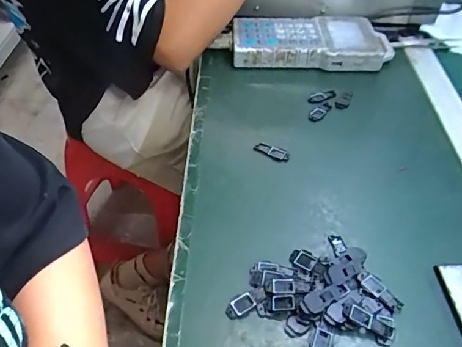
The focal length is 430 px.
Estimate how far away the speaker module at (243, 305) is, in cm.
34.6
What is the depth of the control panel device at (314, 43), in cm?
61.8
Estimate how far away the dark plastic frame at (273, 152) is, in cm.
47.5
